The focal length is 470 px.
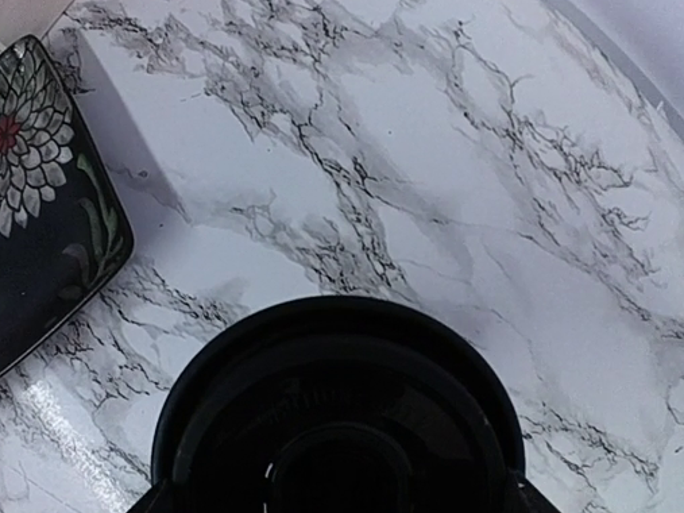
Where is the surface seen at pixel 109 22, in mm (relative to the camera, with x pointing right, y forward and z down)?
(-160, 268, -164)

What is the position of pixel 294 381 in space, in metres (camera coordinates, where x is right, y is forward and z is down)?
(-0.009, 0.091, 0.025)

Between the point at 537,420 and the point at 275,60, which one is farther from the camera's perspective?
the point at 275,60

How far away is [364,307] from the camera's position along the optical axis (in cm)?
10.1

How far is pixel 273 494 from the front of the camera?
0.086 m

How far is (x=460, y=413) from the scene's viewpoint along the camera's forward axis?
0.089 metres

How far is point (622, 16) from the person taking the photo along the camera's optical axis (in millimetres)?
259

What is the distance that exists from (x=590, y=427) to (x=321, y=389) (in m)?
0.206

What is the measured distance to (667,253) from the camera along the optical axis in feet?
0.792

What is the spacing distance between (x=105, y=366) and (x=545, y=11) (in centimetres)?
35.8

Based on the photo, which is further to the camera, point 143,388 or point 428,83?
point 428,83

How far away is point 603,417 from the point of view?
224mm

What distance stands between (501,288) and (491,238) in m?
0.027

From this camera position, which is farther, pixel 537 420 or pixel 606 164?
pixel 606 164

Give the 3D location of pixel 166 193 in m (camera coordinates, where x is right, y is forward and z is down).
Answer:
(-0.097, 0.244, -0.035)

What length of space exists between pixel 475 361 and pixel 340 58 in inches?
8.55

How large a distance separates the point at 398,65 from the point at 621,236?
0.549 ft

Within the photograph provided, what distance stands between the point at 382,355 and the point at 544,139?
0.215m

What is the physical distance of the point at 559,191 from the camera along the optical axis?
0.247m

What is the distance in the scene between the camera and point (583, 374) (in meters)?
0.228

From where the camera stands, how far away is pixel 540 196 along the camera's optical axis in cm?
24.6
